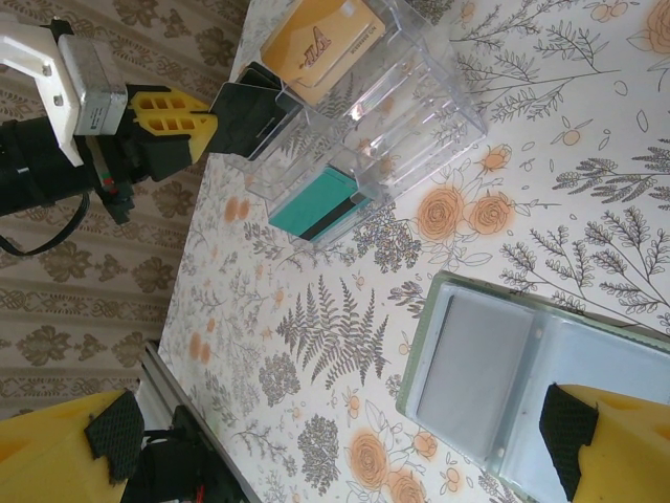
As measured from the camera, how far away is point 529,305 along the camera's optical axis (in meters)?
0.235

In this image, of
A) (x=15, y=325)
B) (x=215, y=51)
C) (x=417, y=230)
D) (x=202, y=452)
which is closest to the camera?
(x=417, y=230)

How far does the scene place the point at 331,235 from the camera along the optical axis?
0.393m

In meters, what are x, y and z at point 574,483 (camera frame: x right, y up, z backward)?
(0.049, -0.048, -0.083)

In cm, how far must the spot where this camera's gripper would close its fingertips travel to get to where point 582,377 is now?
17.1

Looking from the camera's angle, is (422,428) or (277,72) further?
(277,72)

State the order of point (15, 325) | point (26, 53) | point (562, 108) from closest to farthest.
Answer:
point (26, 53) < point (562, 108) < point (15, 325)

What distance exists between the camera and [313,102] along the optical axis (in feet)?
1.085

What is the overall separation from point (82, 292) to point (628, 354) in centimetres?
74.1

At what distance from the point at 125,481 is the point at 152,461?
440 mm

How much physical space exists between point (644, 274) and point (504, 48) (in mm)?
180

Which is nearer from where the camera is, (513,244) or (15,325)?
(513,244)

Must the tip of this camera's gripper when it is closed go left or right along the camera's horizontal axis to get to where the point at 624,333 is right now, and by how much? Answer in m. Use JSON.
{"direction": "right", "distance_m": 0.140}

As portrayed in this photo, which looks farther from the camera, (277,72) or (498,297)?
(277,72)

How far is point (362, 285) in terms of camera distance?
351 millimetres

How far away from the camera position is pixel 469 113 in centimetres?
28.3

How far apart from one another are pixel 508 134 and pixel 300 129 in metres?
0.171

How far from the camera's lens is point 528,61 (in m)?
0.271

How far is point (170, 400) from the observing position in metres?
0.615

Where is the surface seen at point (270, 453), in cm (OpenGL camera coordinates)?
(-6.7, -20.1, -40.4)

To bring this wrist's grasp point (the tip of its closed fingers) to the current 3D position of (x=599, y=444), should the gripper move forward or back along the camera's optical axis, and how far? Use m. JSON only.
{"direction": "back", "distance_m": 0.018}

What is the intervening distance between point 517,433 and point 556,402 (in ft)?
0.533

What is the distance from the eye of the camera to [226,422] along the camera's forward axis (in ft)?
1.573

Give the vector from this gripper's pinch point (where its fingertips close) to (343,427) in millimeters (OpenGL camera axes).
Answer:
(4, -109, -243)

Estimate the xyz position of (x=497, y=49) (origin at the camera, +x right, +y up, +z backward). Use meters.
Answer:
(0.115, 0.144, -0.291)

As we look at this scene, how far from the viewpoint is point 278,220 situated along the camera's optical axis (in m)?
0.378

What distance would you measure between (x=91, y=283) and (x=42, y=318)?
3.38 inches
